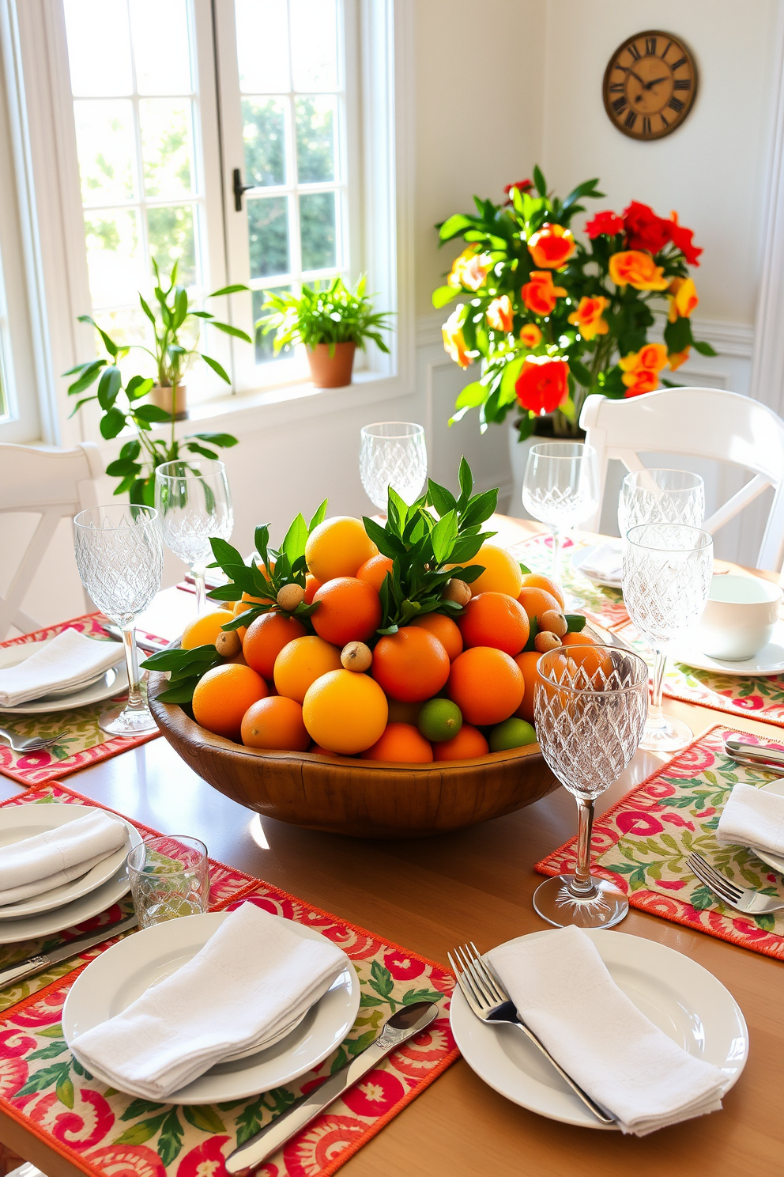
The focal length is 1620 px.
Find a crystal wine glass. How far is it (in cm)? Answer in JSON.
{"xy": [588, 760], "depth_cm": 129.6}
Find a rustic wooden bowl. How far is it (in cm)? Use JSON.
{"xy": [356, 783], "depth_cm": 135.1}
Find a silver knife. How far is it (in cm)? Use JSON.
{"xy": [332, 1087], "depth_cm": 116.6}
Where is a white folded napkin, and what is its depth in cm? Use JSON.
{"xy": [212, 1004], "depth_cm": 121.3}
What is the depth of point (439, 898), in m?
1.386
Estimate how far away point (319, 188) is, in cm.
380.1
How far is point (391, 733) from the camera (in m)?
1.403
